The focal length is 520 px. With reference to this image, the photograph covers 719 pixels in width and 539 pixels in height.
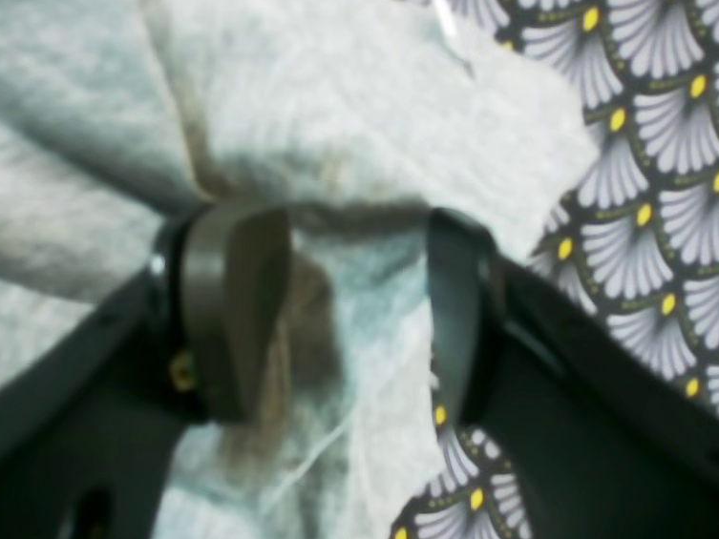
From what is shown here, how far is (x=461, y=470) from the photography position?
15.1 cm

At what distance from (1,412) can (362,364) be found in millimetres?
77

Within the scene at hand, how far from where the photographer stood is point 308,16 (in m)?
0.103

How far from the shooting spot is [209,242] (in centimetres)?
8.0

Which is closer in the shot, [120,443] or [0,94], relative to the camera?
[120,443]

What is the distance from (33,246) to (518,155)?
4.13 inches

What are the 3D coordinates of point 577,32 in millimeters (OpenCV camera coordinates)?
(58, -63, 142)

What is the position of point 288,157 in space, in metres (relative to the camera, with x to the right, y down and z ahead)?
(-0.014, -0.023, 0.106)

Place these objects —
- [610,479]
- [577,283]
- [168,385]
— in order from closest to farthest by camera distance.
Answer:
[610,479]
[168,385]
[577,283]

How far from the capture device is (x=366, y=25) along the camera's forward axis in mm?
105

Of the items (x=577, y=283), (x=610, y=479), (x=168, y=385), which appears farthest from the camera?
(x=577, y=283)

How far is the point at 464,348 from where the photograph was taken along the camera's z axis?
0.090 meters

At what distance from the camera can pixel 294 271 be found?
0.119 meters

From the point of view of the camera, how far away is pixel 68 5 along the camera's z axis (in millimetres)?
96

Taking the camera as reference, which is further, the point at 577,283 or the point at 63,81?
the point at 577,283

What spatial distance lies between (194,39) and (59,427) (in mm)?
75

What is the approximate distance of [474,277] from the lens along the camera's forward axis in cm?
8.6

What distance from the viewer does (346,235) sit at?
11.3cm

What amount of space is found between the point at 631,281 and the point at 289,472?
110 mm

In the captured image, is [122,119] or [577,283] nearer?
[122,119]

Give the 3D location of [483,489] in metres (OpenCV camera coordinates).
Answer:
(0.036, 0.064, 0.152)

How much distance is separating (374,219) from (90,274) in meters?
0.064
